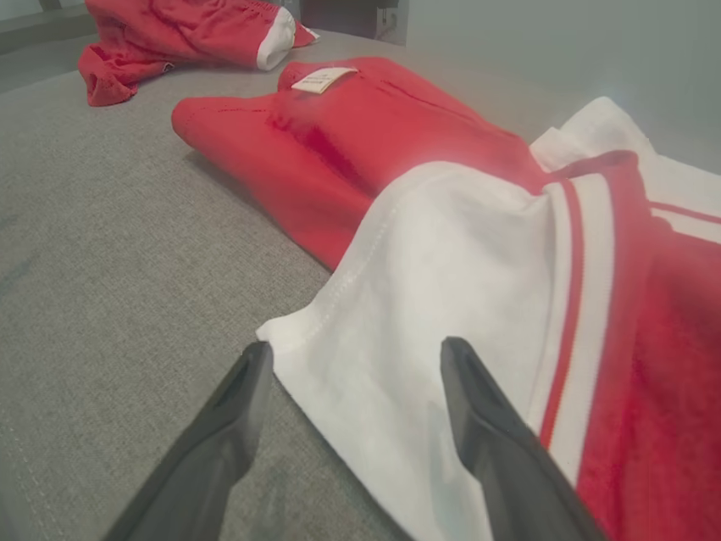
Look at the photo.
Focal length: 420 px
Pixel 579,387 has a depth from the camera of one hundred eleven millimetres.
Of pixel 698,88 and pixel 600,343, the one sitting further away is pixel 698,88.
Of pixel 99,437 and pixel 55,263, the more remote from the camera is pixel 55,263.
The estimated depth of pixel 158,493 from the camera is sixty-two millimetres.
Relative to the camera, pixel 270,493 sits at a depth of one hundred twenty-three millimetres.
